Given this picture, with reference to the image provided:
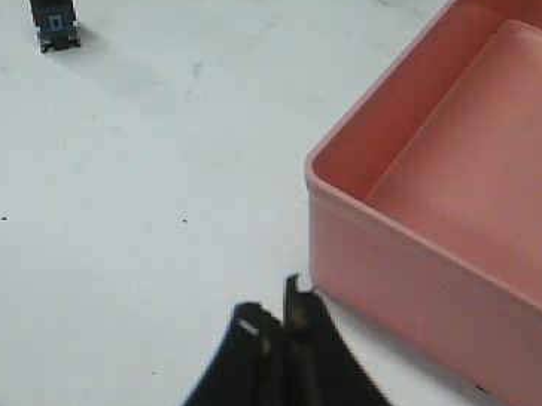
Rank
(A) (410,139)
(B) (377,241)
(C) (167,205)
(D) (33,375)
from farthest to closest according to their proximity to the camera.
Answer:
(A) (410,139), (C) (167,205), (D) (33,375), (B) (377,241)

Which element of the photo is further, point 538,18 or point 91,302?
point 538,18

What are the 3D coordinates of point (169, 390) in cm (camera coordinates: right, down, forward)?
(-5.4, 9.8, 39.3)

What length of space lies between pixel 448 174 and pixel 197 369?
207 millimetres

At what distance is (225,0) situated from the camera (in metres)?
0.58

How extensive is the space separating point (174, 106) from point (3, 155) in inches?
4.65

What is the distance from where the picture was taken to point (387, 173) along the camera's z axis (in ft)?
1.58

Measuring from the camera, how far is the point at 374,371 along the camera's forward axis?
404mm

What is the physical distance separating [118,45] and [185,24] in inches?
2.17

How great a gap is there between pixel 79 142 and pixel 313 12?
0.706 ft

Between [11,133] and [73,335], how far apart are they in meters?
0.16

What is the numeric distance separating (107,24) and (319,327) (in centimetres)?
50.0

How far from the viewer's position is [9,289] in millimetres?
422

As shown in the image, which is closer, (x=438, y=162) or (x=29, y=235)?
(x=29, y=235)

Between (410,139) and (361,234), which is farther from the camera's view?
(410,139)

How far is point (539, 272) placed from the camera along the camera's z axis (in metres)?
0.44

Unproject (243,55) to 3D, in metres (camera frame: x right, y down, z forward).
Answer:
(-0.021, -0.111, 0.546)

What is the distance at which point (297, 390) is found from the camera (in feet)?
0.29

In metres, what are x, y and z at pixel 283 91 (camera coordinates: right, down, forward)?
(0.009, -0.081, 0.526)

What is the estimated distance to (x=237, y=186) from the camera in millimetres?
474

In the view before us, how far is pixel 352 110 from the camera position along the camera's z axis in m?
0.38

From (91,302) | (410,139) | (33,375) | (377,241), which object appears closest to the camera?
(377,241)

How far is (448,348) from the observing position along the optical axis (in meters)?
0.39
